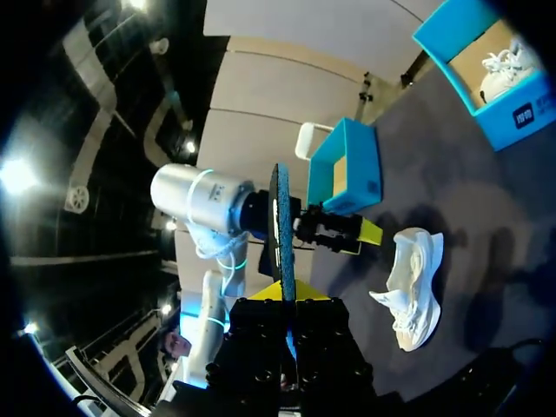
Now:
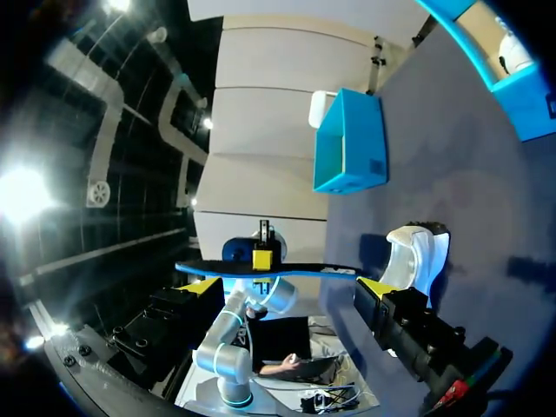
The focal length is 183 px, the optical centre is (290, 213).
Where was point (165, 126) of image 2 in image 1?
[150, 142]
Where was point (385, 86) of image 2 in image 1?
[381, 117]
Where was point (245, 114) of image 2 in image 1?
[234, 139]
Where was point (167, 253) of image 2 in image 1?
[138, 273]
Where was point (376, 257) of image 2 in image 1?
[373, 269]
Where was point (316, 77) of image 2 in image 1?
[306, 109]
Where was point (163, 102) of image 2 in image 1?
[152, 117]
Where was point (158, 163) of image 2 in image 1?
[139, 179]
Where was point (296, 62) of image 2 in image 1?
[288, 93]
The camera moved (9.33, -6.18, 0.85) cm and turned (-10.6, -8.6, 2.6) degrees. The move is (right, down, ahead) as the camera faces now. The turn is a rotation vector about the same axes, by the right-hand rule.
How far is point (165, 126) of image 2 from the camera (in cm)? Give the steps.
Same point in image 1: (150, 142)
Lens distortion: too large to triangulate
Depth by eye ≈ 369.6 cm
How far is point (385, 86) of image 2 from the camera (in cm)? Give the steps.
Same point in image 1: (381, 117)
Lens distortion: too large to triangulate
Depth by eye ≈ 42.9 cm
